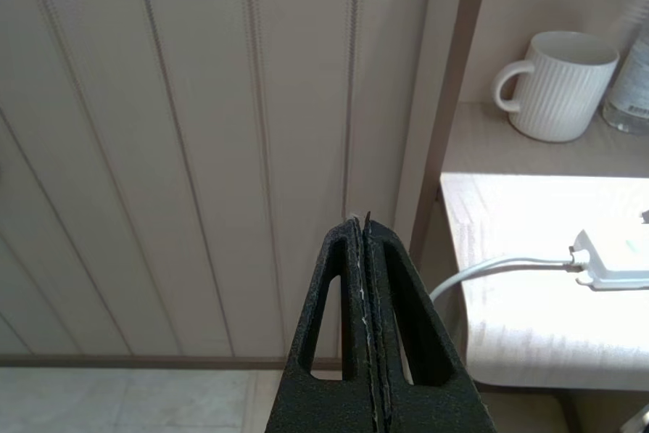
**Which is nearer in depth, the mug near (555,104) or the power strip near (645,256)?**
The power strip is the nearer one.

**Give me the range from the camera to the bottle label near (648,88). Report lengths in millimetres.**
509 millimetres or so.

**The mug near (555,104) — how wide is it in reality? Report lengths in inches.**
I'd estimate 4.0 inches.

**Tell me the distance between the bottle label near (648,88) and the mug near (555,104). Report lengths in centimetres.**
10.7 centimetres or so.

